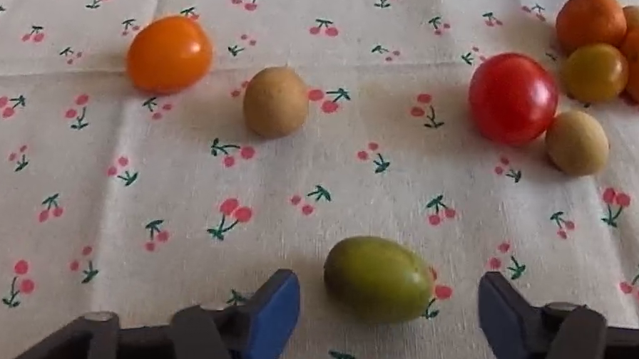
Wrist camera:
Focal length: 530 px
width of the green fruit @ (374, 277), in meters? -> 0.033 m
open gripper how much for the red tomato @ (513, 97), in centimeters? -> 3.6 cm
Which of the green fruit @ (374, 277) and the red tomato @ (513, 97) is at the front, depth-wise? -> the green fruit
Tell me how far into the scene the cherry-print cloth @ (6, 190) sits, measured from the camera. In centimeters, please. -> 17.6 cm
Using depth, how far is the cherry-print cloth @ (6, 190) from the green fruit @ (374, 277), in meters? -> 0.155 m
